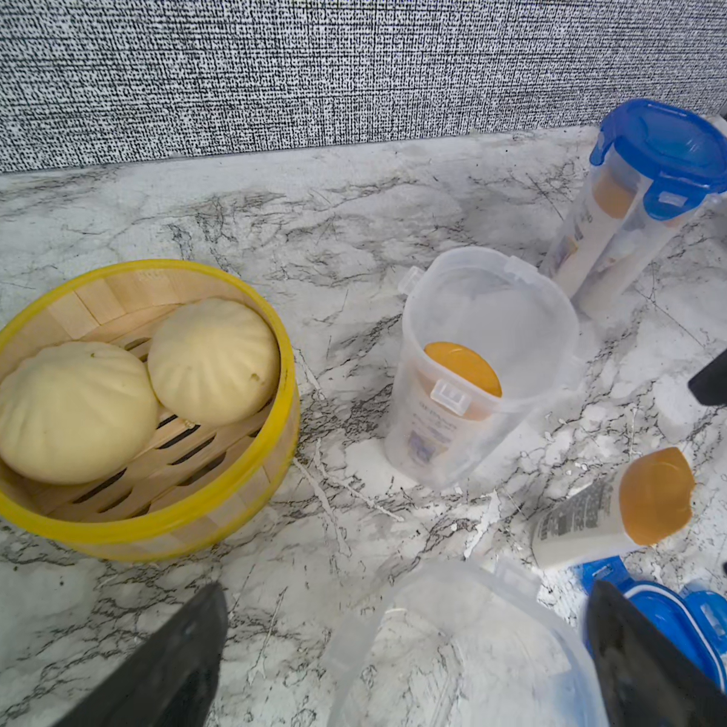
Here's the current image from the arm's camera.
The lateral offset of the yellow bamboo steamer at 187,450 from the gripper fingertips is 124 mm left.
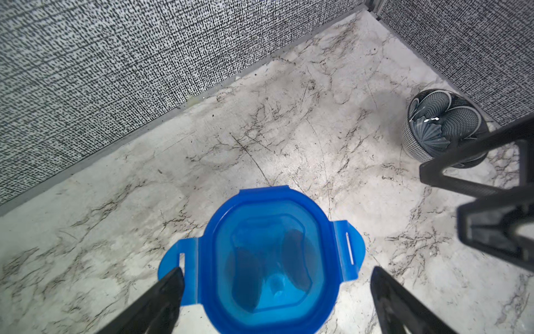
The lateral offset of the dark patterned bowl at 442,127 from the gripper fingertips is 264 mm right.
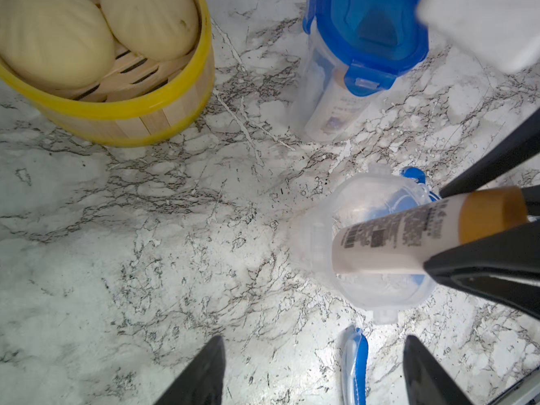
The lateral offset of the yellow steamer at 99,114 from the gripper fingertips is 153 mm left.
